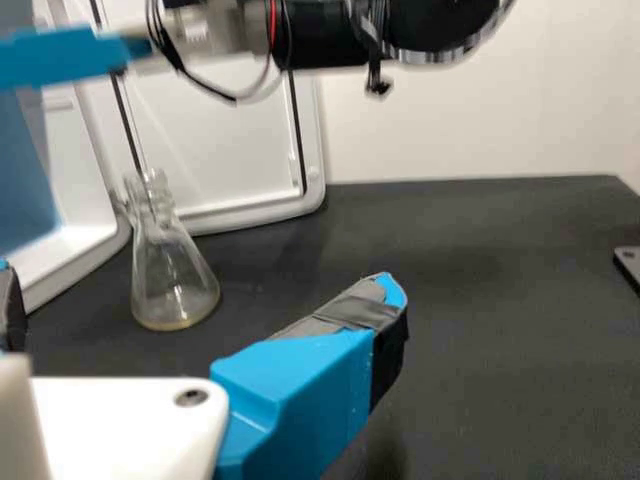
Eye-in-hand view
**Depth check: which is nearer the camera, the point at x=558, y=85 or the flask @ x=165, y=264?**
The flask @ x=165, y=264.

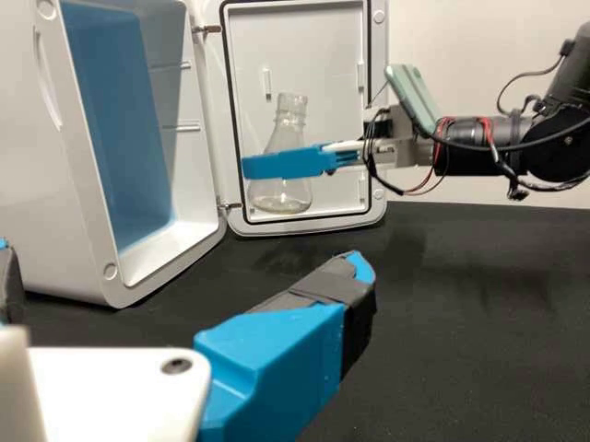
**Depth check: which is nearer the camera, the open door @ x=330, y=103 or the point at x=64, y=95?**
The point at x=64, y=95.

